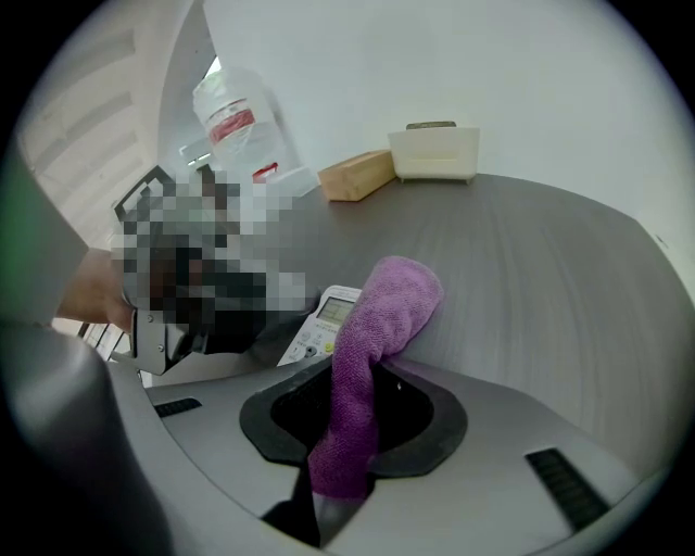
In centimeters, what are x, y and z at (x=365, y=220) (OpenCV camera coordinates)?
(2.5, -10.0, 29.1)

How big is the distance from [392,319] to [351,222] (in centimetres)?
24.2

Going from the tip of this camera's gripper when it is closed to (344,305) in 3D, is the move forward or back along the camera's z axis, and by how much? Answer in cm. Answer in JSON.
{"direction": "forward", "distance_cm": 3.8}

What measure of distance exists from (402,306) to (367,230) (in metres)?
0.18

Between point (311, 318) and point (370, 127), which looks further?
point (370, 127)

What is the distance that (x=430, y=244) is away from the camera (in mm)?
201

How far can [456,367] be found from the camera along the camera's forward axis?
0.10 meters

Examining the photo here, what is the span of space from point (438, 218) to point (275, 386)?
287 mm

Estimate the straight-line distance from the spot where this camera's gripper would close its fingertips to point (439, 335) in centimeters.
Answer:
8.1

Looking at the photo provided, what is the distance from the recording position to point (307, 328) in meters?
0.14

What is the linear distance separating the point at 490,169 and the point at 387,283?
53.0cm

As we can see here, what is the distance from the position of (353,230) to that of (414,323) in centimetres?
20.2

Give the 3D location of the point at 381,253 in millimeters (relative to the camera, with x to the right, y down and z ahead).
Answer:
(40, -29, 214)

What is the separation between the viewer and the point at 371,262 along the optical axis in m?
0.21

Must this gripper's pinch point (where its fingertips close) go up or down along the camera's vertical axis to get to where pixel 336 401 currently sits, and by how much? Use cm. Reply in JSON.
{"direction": "down", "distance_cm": 2.0}

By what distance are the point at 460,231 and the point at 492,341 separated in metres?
0.16

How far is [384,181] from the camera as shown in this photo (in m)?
0.41

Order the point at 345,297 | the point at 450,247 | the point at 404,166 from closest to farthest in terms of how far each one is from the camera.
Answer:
the point at 345,297 → the point at 450,247 → the point at 404,166

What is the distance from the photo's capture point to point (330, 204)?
0.41 meters

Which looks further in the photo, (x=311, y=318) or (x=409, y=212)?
(x=409, y=212)

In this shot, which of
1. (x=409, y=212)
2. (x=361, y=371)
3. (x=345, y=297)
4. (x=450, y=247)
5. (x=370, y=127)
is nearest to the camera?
(x=361, y=371)

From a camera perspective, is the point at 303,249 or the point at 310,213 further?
the point at 310,213

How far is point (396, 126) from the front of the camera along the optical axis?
381 mm

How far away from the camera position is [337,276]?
8.08 inches

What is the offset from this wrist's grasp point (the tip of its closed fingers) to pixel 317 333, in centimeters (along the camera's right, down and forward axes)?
(-2.1, -0.5, 2.3)

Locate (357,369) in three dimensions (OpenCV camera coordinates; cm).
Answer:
(0.3, 5.2, 8.3)

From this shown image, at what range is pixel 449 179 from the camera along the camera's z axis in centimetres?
35.5
